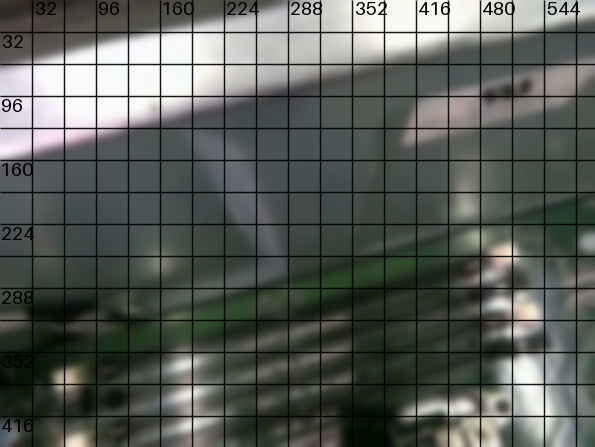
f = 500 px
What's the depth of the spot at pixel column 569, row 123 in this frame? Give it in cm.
10
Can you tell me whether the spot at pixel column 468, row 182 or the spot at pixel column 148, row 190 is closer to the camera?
spot at pixel column 148, row 190
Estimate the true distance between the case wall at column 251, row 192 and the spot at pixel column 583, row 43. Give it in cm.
6
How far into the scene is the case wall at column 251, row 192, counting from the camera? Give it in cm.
9
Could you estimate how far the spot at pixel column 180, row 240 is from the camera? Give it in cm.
12
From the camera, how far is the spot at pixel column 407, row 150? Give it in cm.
9
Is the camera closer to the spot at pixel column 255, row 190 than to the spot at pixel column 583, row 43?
No
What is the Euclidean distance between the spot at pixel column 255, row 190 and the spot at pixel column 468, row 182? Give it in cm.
6
